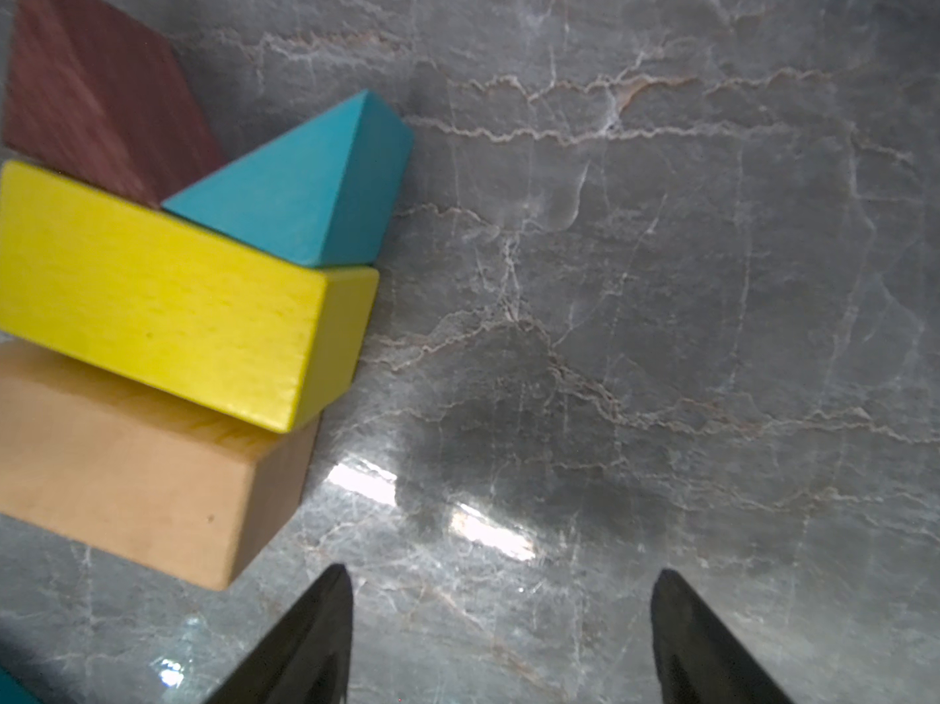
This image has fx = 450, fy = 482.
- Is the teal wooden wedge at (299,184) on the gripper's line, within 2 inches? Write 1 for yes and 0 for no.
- 0
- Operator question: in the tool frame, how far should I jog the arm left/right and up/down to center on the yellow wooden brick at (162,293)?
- 2.3 inches to the left; 2.4 inches up.
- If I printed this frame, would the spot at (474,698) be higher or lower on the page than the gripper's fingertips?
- Lower.
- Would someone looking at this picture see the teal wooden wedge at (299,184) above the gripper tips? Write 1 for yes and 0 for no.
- 1.
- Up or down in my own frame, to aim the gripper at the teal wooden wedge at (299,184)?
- Up.
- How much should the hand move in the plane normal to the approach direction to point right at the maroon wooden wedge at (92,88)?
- 2.7 inches to the left; 3.5 inches up.
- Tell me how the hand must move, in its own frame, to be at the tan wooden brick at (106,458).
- 2.9 inches to the left; 1.2 inches up; 0.1 inches forward.
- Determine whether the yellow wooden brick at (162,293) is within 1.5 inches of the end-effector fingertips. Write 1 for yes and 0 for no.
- 0
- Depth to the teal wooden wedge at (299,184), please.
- 2.9 inches.
